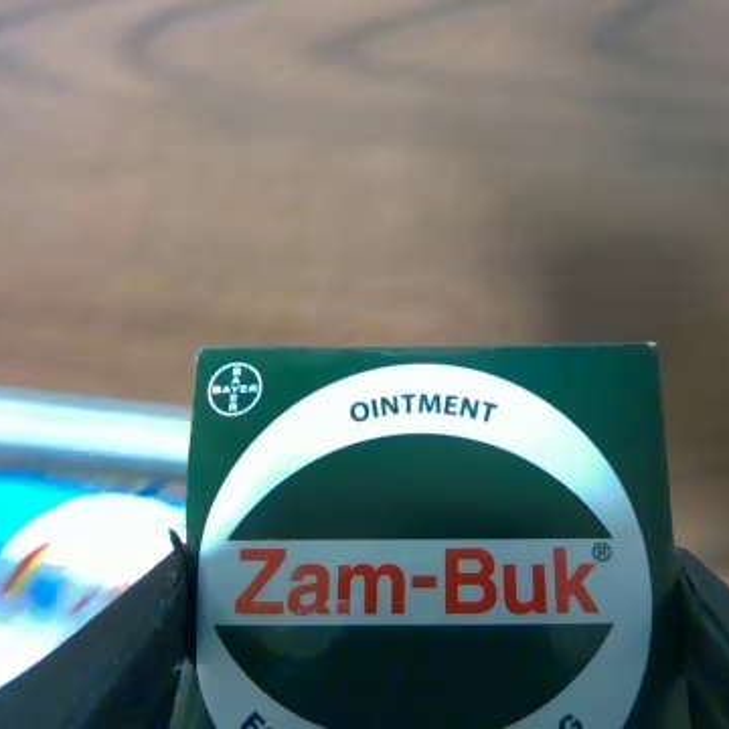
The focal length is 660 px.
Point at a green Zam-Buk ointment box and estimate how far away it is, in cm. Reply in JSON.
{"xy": [430, 495], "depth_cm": 8.1}
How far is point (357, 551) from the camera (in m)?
0.079
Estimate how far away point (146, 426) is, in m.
0.280
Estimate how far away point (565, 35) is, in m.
0.319
